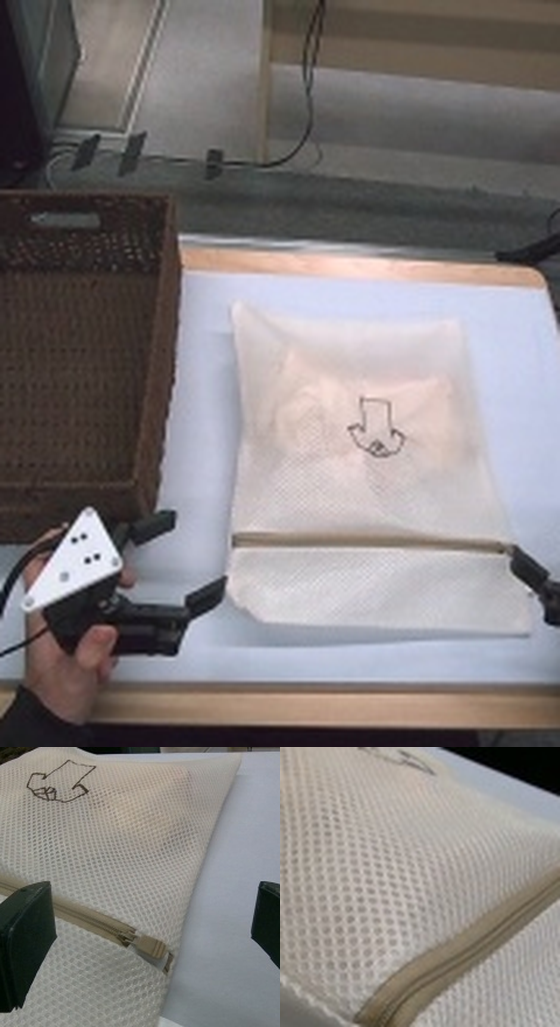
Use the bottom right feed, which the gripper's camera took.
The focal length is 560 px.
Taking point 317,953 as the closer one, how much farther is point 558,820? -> 29.5 centimetres
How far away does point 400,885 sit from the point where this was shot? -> 19.6 centimetres
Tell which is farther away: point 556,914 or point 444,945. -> Point 556,914
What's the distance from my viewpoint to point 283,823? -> 21.3 centimetres
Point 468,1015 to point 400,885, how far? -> 5.1 centimetres
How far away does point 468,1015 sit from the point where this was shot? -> 17.3 centimetres
